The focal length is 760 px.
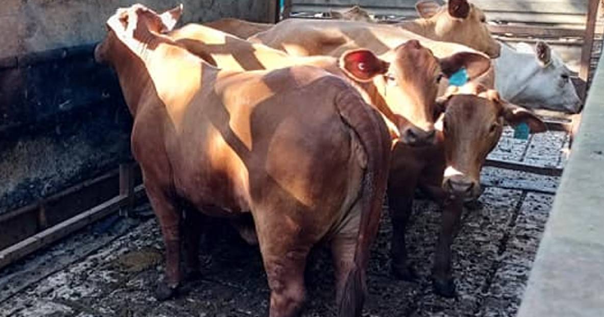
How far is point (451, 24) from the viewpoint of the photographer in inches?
224

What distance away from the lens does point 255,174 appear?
307cm

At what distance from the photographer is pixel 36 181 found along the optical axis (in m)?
4.46

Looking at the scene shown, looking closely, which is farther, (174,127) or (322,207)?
(174,127)

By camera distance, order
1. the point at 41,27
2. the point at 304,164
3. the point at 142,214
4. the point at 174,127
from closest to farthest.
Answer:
the point at 304,164 → the point at 174,127 → the point at 41,27 → the point at 142,214

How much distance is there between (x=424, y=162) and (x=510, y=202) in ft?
6.26

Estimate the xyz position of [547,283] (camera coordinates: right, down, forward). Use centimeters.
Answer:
(39, 20, 123)

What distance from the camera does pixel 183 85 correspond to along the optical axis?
12.4 feet

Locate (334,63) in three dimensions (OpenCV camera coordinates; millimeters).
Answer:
(171, -505, 4074)

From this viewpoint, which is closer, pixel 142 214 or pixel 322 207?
pixel 322 207

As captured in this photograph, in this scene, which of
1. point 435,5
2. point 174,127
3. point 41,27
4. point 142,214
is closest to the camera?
point 174,127

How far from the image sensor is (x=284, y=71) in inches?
128

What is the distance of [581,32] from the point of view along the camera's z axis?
592 centimetres

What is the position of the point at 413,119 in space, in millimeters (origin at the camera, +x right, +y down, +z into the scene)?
(530, -185, 3615)

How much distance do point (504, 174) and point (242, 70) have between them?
314cm

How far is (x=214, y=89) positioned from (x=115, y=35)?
118 cm

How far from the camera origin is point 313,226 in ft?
9.86

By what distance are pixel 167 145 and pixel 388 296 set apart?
142cm

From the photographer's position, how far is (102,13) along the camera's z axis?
4.85 metres

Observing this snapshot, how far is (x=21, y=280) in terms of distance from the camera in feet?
13.6

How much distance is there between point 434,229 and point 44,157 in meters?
2.54

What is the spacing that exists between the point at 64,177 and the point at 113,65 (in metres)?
0.75

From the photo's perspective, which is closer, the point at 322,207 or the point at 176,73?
the point at 322,207
